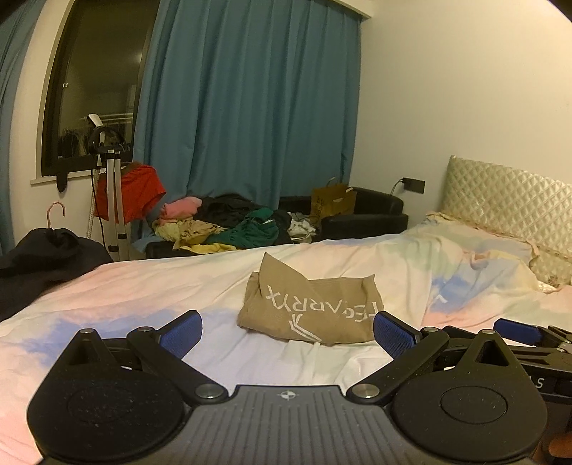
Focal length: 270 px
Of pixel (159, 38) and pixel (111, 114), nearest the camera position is pixel (159, 38).
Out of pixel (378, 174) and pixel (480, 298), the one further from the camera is pixel (378, 174).
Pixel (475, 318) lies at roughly 55.1 centimeters from the camera.
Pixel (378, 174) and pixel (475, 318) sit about 156.5 centimeters from each other.
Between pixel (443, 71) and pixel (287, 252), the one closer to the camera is pixel (287, 252).
